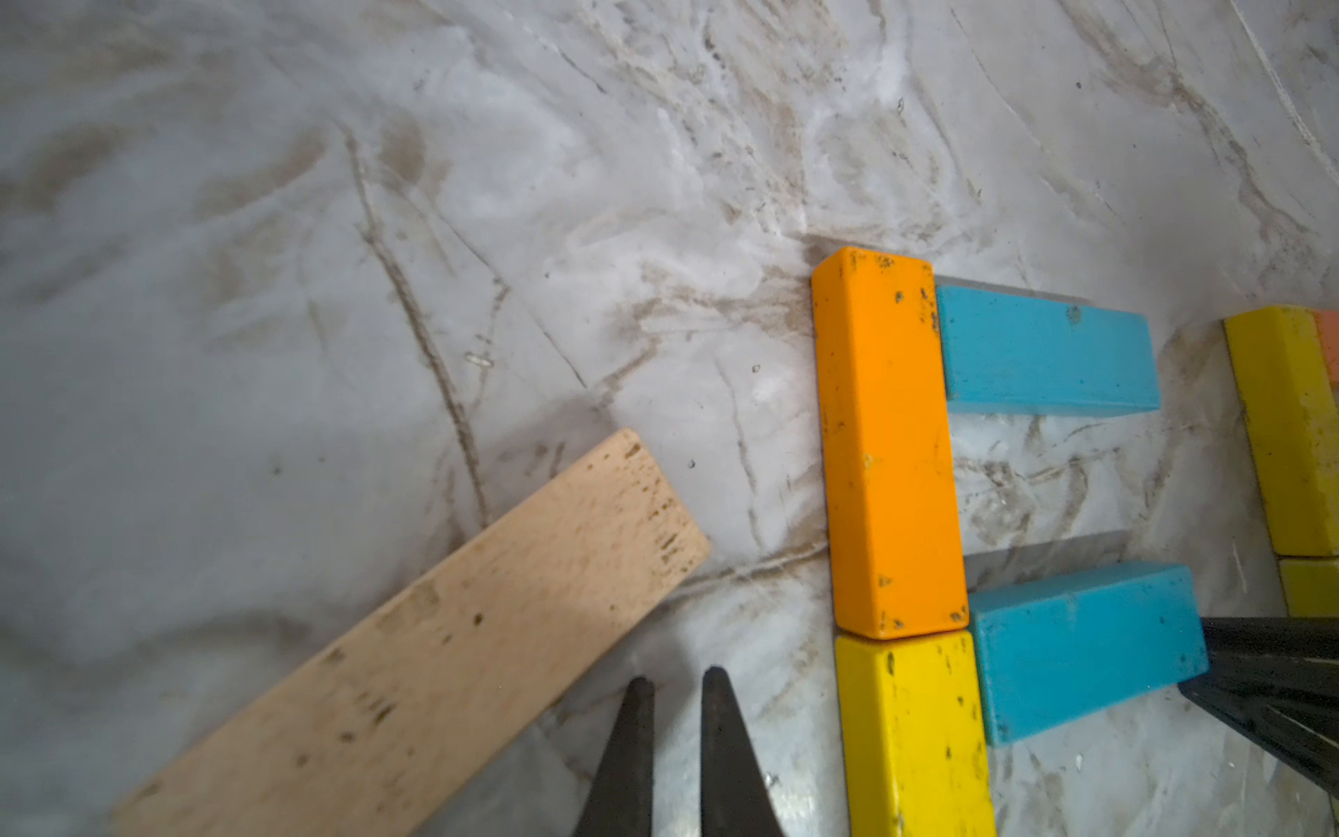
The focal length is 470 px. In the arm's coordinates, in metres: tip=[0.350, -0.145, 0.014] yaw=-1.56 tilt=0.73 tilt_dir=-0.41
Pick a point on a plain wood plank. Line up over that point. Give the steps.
Plain wood plank: pixel (434, 652)
Spot straight below the gripper: (654, 693)
Offset right in the image ~ -0.042 m
Offset up in the image ~ 0.013 m
Image right, in the arm's axes = (cos(yaw), sin(yaw)) = (cos(-1.56), sin(-1.56)) = (0.011, -1.000)
Image up, in the arm's axes = (-sin(yaw), cos(yaw)) = (1.000, 0.011)
Move = offset right * image right + offset up * image up = -0.042 * (0.011, -1.000) + 0.013 * (1.000, 0.011) = (0.013, 0.042) m
New position = tip + move = (0.350, -0.145) + (0.013, 0.042) = (0.363, -0.103) m
Length of the move = sqrt(0.013**2 + 0.042**2) = 0.044 m
Already lined up (within 0.02 m)? 0.044 >= 0.02, so no
